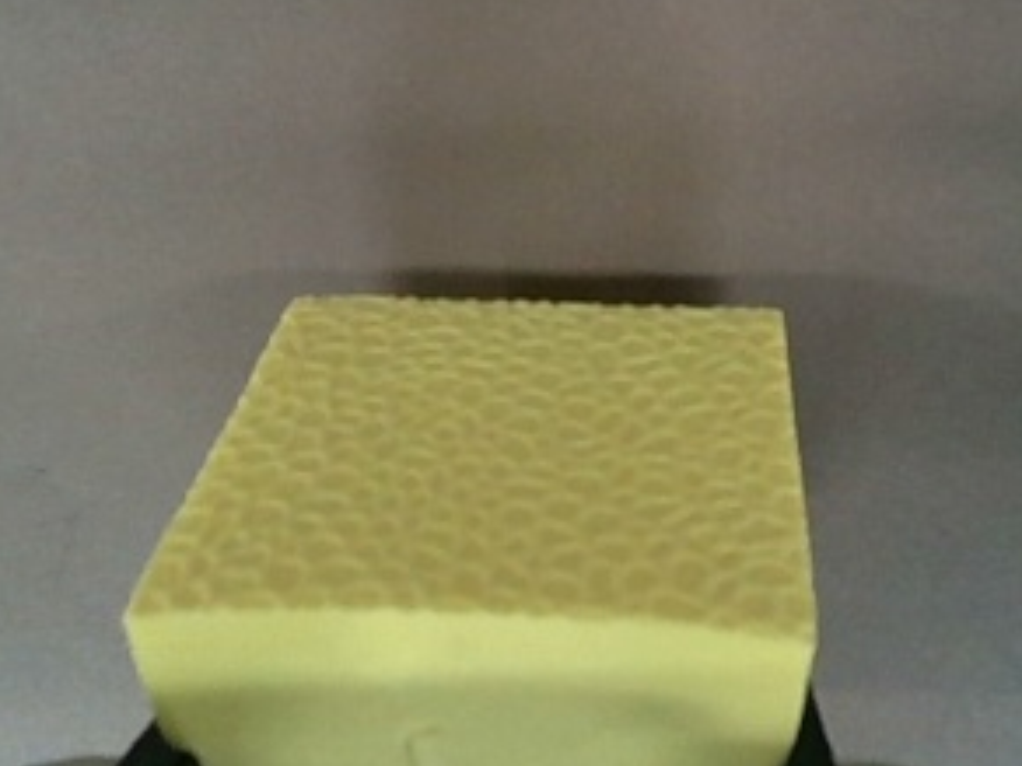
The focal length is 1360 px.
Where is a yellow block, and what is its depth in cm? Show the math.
Position in the image: (474, 624)
Edge pixels: (141, 675), (806, 675)
Size in the image = 806 - 141 = 665 px
True size ≈ 5.8 cm
Depth = focal length × true size / size in the image = 1360 × 5.8 / 665 = 11.9 cm
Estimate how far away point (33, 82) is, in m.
0.174
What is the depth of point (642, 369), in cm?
15.1
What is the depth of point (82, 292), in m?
0.187
